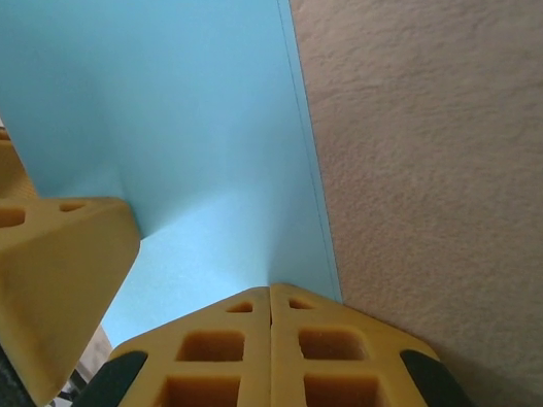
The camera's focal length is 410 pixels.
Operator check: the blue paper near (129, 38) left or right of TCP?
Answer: left
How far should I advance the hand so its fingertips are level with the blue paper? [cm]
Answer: 1.0cm
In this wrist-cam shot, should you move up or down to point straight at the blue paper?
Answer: up
